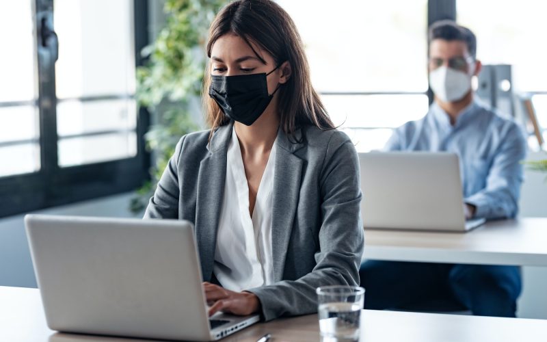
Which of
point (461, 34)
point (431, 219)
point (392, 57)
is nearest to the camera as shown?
point (431, 219)

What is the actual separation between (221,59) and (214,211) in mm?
338

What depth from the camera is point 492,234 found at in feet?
7.63

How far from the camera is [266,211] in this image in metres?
1.72

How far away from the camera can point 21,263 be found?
355 cm

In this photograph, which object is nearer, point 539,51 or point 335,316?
point 335,316

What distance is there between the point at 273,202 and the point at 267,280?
0.17m

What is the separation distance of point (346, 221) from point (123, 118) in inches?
119

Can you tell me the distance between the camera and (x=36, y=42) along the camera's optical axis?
141 inches

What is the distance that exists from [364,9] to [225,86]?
2898 millimetres

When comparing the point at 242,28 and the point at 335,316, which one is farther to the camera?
the point at 242,28

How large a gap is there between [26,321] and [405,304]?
1474 millimetres

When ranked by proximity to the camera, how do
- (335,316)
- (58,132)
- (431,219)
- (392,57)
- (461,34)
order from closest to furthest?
(335,316) < (431,219) < (461,34) < (58,132) < (392,57)

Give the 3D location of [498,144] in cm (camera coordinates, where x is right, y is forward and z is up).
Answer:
(83, 287, 10)

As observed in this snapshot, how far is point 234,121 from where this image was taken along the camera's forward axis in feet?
6.18

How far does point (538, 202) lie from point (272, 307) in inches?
93.3

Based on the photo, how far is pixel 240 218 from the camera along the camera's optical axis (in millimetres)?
1736

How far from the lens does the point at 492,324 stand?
134 centimetres

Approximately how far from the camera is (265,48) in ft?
5.66

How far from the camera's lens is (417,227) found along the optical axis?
240 cm

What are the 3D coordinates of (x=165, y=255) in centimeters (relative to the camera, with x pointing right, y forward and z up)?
(-16, 115, -13)

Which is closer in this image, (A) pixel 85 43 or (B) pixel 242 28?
(B) pixel 242 28

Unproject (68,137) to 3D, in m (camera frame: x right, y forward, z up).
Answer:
(-1.04, 3.92, 0.17)
